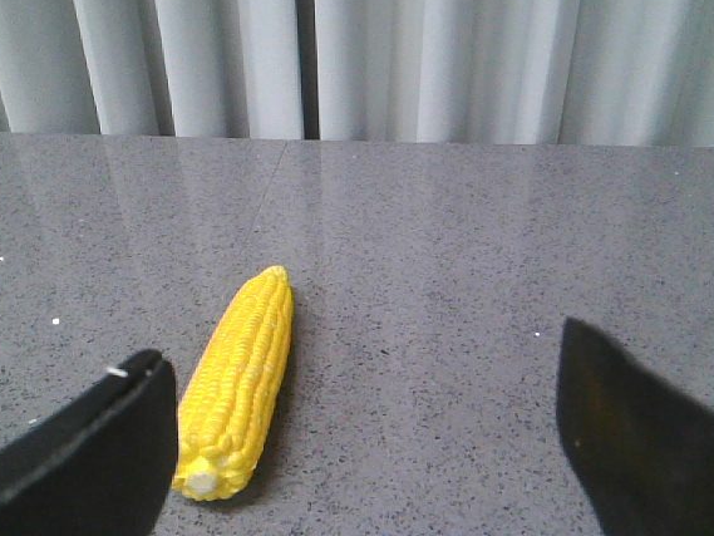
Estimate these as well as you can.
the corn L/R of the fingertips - left
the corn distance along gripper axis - 6.3 inches
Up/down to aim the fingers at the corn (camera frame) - down
